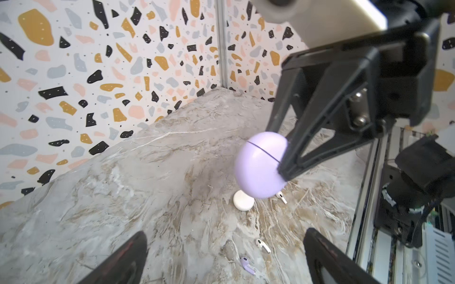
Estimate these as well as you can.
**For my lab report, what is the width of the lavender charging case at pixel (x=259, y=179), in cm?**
3.1 cm

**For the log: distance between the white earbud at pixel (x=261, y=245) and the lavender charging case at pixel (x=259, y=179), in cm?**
26.3 cm

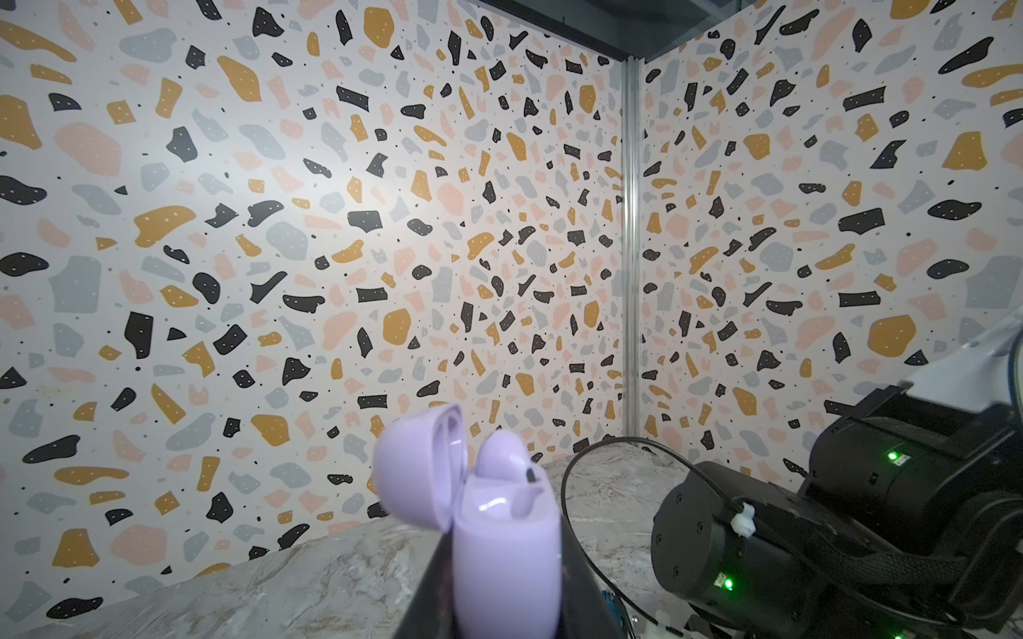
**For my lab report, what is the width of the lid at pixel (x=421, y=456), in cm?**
2.2 cm

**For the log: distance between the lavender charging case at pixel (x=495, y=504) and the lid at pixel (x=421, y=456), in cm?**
1.9 cm

